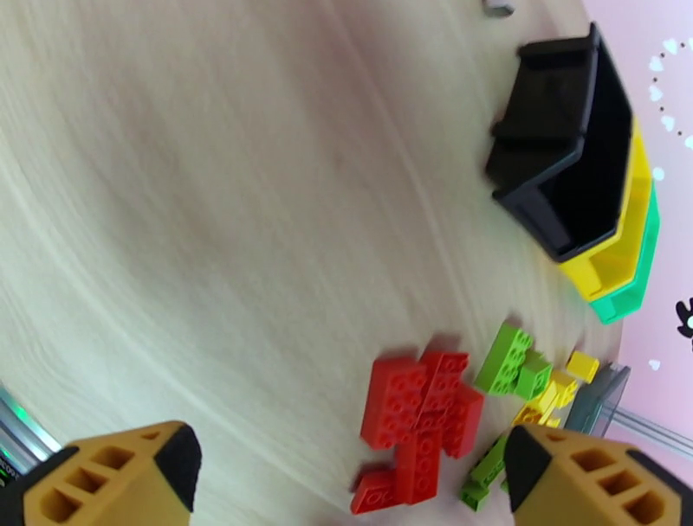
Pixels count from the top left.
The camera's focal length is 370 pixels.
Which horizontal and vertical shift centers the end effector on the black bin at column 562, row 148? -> 5 inches right; 3 inches up
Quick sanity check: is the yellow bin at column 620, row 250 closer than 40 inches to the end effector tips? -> yes
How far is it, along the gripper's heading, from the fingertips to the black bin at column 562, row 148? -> approx. 6 inches
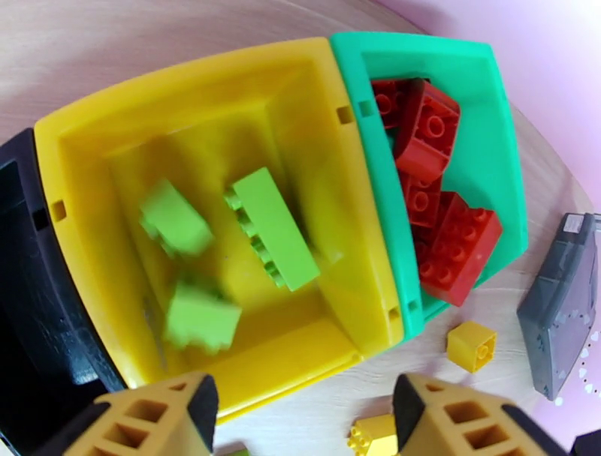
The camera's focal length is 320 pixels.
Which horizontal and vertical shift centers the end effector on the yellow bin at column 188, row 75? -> 2 inches left; 4 inches up
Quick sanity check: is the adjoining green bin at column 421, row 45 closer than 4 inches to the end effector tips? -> no
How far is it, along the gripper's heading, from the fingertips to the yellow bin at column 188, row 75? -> approx. 2 inches
